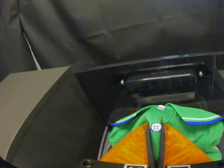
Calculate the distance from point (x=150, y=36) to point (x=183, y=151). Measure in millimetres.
~756 millimetres

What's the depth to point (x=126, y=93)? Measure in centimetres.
~31.6 centimetres

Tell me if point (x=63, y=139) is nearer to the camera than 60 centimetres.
yes

